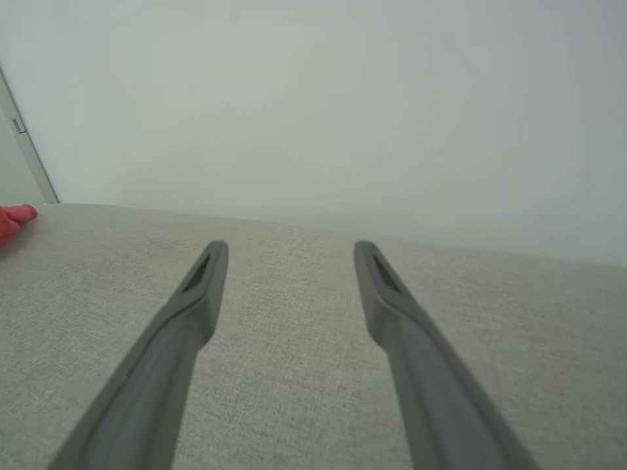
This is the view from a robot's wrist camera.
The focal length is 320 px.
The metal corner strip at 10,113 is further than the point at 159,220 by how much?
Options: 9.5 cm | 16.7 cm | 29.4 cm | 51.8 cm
29.4 cm
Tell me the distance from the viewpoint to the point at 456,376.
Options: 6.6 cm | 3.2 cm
6.6 cm
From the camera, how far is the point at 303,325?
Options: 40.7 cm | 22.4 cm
22.4 cm
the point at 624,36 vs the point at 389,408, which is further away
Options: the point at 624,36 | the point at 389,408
the point at 624,36
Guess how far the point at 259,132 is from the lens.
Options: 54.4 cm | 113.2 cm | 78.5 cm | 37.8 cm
54.4 cm
